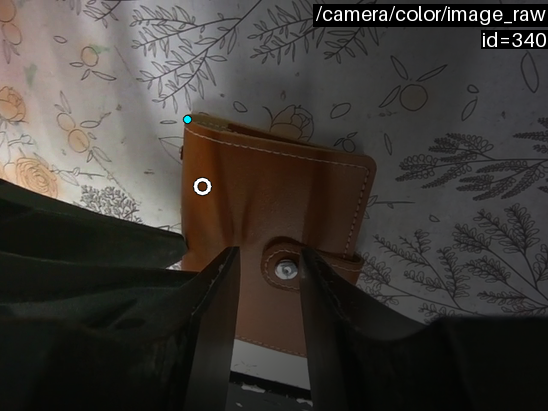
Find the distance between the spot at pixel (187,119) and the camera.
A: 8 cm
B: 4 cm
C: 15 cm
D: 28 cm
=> C
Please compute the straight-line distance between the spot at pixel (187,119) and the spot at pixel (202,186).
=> 3 cm
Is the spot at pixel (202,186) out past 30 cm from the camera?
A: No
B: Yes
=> A
